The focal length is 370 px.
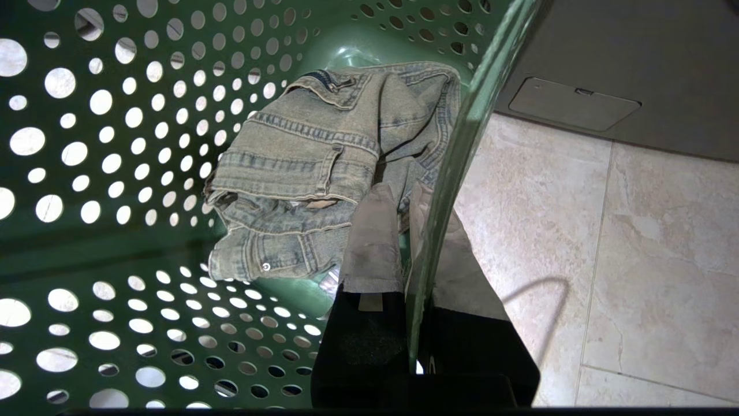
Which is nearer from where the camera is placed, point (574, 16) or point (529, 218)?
point (574, 16)

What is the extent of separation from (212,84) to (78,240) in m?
0.135

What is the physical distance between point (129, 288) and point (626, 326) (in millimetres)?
711

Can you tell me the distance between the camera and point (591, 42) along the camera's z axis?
435mm

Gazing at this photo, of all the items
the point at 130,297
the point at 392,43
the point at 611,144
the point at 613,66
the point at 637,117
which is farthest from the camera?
the point at 611,144

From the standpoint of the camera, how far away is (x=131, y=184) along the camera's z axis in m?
0.240

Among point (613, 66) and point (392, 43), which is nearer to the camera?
point (392, 43)

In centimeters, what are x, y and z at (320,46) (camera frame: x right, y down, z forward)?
(-4.8, -15.4, 35.3)

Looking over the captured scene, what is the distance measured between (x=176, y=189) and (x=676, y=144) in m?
0.742

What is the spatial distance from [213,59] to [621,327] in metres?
0.708

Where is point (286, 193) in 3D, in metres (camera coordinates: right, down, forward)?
(-0.066, -0.010, 0.286)

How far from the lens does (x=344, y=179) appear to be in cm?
27.9

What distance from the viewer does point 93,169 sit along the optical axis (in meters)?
0.215

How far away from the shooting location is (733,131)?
532 millimetres

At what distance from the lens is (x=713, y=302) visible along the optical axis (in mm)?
605

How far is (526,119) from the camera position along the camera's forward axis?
67.2cm

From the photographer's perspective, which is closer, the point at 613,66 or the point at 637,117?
the point at 613,66

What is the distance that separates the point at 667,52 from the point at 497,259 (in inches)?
14.63

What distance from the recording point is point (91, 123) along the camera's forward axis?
205 mm

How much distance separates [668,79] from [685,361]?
45.8 cm

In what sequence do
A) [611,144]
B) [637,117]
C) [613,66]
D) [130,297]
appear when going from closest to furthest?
[130,297]
[613,66]
[637,117]
[611,144]

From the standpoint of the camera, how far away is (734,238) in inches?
24.37

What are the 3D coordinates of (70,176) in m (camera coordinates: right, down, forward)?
(-0.169, -0.017, 0.204)
